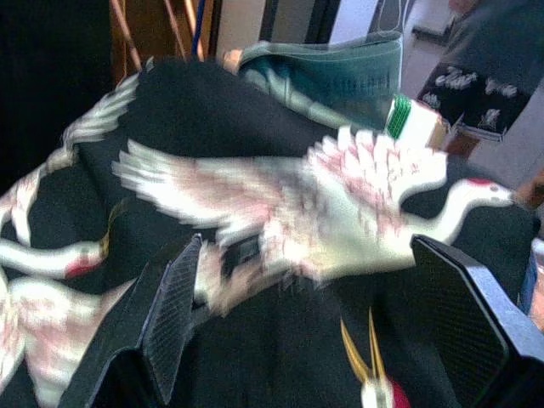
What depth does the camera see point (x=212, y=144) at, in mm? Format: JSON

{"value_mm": 183}

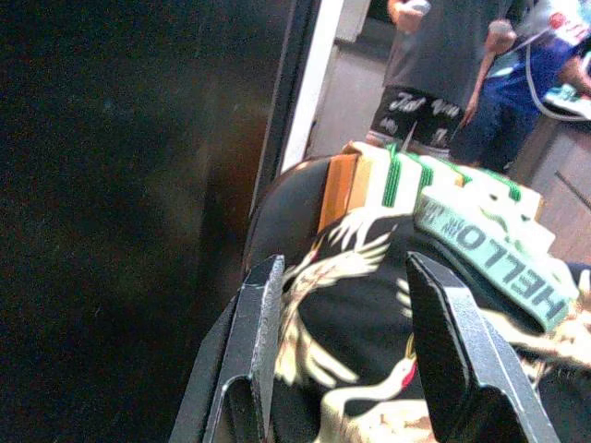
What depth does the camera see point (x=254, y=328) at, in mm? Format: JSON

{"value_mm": 78}

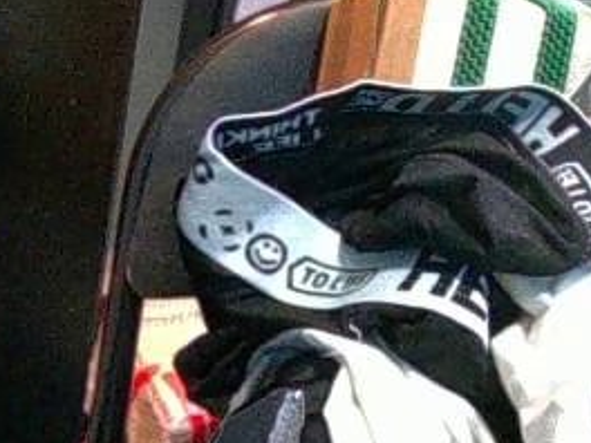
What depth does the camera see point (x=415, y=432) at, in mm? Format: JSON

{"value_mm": 252}

